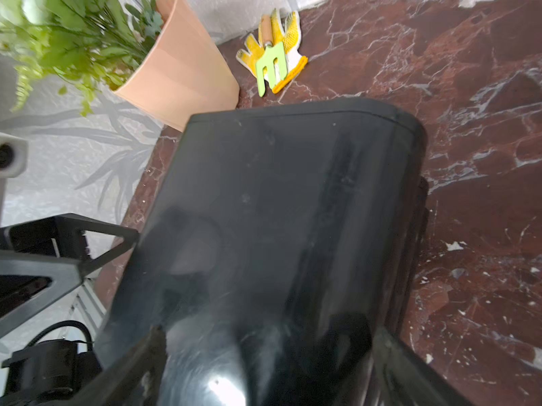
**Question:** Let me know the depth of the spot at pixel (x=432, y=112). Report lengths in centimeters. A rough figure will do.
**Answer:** 27 cm.

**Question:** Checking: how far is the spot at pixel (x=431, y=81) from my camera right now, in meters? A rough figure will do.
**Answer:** 0.28 m.

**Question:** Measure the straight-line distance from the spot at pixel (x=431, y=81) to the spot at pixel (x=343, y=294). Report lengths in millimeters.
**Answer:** 307 mm.

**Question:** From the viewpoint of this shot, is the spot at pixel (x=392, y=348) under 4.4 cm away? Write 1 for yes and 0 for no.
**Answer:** 0

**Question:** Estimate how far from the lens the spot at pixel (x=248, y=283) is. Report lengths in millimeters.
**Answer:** 117 mm.

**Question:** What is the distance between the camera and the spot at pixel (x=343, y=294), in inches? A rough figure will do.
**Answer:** 4 in.

